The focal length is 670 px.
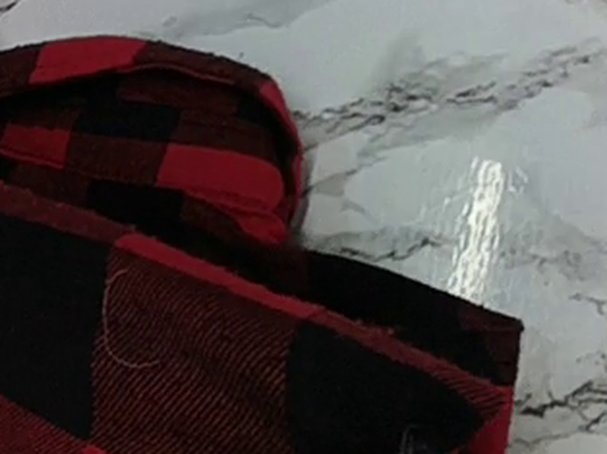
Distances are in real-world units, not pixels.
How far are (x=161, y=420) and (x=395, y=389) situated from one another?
4.1 centimetres

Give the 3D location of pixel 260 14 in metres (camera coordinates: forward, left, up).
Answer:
(0.221, 0.016, 0.073)

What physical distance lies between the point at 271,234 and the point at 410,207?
0.043 m

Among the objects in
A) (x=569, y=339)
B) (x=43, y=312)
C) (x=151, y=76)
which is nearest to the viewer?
(x=43, y=312)

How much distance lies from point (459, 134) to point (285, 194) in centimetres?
5.5

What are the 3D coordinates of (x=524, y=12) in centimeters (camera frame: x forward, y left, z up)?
(19.9, -7.1, 6.9)

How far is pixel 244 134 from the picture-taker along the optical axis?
0.611 feet

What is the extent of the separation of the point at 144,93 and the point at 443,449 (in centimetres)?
13.9

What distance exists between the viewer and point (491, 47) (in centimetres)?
19.8

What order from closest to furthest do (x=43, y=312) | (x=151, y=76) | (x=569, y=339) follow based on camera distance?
(x=43, y=312) → (x=569, y=339) → (x=151, y=76)

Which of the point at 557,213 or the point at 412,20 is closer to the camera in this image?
the point at 557,213

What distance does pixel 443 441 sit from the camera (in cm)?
9.2

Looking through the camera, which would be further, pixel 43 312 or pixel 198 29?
pixel 198 29

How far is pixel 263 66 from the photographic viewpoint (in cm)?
21.5

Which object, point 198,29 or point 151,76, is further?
point 198,29

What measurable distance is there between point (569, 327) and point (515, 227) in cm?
3.3

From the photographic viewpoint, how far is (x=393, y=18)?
209 mm

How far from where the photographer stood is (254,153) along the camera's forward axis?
184mm

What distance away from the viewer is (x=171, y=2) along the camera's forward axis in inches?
9.15

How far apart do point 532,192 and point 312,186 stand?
0.214 ft

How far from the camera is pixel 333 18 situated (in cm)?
21.5

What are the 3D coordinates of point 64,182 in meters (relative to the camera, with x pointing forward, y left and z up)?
(0.185, 0.069, 0.012)

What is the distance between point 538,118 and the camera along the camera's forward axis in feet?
0.621
